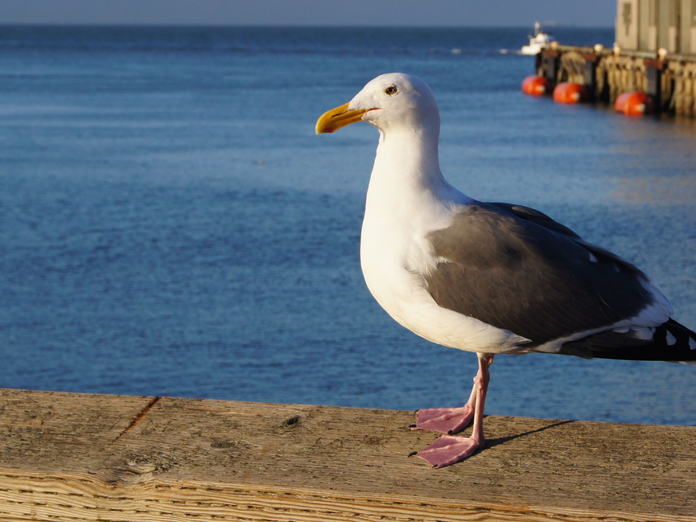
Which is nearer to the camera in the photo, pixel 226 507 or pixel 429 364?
pixel 226 507

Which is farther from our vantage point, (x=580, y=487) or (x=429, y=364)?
(x=429, y=364)

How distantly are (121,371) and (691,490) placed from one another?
57.3 ft

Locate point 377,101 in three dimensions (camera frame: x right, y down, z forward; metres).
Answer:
(0.09, -0.49, 3.99)

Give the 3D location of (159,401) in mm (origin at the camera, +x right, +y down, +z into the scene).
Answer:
(-545, 409, 3865)

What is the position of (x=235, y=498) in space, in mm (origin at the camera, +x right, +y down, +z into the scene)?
(-256, 542, 3032)

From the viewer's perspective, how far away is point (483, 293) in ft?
12.9

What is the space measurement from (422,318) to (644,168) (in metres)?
45.5

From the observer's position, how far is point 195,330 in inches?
888

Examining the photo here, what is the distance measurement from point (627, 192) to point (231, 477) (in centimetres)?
3958

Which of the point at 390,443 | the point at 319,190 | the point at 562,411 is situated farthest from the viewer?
the point at 319,190

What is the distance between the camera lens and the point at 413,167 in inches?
157

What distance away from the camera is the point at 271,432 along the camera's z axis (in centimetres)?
360

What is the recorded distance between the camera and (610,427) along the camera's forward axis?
12.1 feet

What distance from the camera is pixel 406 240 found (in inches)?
155

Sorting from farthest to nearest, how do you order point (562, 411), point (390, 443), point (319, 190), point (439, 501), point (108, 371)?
point (319, 190)
point (108, 371)
point (562, 411)
point (390, 443)
point (439, 501)

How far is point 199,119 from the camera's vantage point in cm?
7773

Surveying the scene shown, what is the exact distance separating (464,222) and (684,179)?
41878mm

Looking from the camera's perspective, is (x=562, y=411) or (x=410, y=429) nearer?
(x=410, y=429)

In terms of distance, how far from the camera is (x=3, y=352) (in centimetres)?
2106

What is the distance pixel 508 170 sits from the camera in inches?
1911

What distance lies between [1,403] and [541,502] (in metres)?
1.73

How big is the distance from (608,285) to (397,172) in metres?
0.74
